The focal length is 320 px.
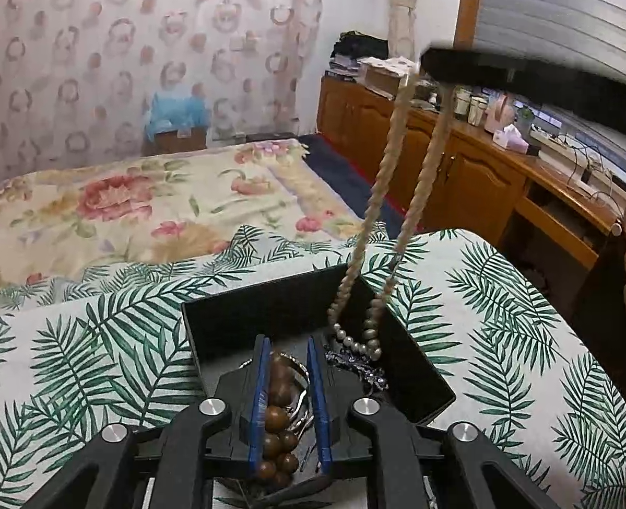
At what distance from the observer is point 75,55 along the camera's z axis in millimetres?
1130

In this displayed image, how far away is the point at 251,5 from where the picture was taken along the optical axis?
4.797ft

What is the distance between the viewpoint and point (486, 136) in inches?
50.31

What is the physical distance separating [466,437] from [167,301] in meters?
0.252

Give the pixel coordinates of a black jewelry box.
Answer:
[290, 297]

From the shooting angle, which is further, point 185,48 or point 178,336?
point 185,48

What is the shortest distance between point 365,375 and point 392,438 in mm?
152

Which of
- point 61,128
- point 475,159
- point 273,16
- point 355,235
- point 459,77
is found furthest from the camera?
point 273,16

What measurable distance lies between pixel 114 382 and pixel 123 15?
6.293ft

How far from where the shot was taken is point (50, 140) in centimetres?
131.5

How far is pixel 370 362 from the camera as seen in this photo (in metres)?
0.227

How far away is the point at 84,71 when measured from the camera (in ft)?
4.007

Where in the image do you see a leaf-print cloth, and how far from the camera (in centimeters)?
(55, 354), 18.7 centimeters

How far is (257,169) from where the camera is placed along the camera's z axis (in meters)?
1.148

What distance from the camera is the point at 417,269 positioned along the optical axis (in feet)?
1.124

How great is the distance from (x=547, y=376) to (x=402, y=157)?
1514 millimetres

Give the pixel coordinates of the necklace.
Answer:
[389,161]

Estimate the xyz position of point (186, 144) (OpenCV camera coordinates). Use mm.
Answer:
(-683, -608, 1586)

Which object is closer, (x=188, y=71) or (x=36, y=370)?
(x=36, y=370)

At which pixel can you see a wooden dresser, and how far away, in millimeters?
(473, 171), 1248 millimeters

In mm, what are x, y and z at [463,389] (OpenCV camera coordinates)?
(128, 110, 229)
